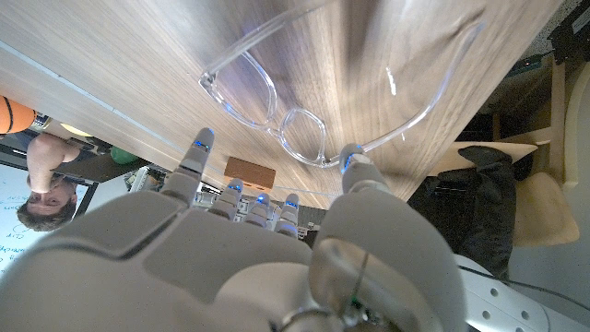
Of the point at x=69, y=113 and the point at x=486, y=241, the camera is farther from the point at x=486, y=241.
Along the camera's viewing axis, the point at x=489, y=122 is 158.2 centimeters out.
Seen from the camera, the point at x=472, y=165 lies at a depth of 149.2 centimeters.
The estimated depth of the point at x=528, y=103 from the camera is 134.9 centimeters.
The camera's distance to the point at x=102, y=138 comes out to 51.5 centimeters.
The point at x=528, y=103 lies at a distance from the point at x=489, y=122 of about 24.4 centimeters.
